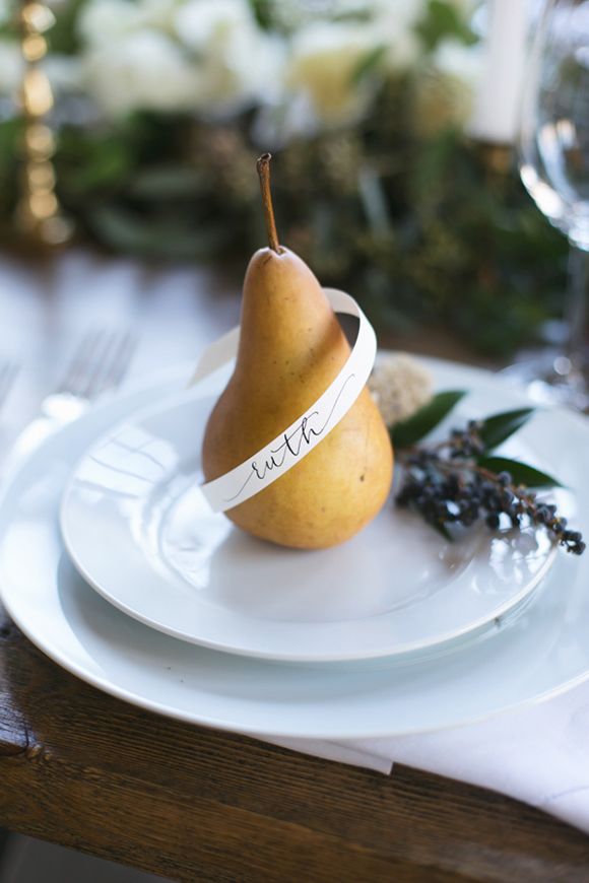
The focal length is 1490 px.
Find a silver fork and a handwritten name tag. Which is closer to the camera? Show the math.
Silver fork: pixel (89, 374), depth ~ 75.8 cm
Handwritten name tag: pixel (304, 424), depth ~ 53.0 cm
Compare the depths: 53.0 < 75.8
Closer to the camera: handwritten name tag
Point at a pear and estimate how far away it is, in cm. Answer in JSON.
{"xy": [284, 395], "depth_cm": 54.9}
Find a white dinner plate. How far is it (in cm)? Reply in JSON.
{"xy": [276, 584], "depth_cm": 55.7}
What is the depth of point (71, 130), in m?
1.037
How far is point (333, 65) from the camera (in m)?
0.906
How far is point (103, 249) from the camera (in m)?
0.961
